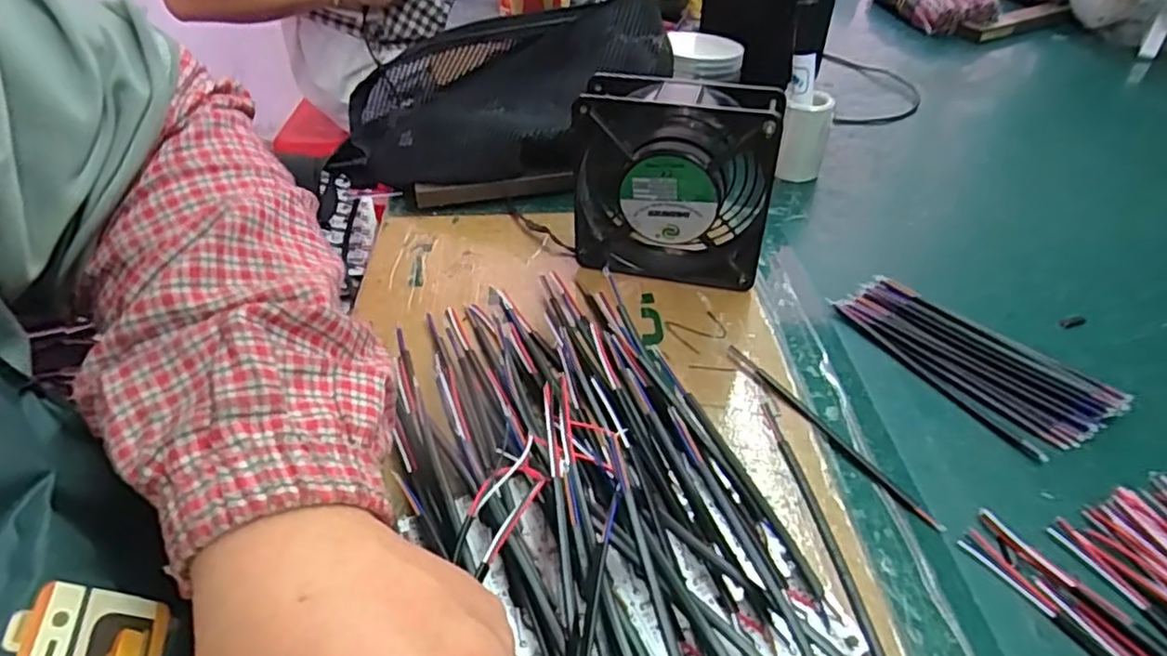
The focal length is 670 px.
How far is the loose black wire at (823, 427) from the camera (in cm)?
34.7
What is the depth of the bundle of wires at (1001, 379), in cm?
38.6
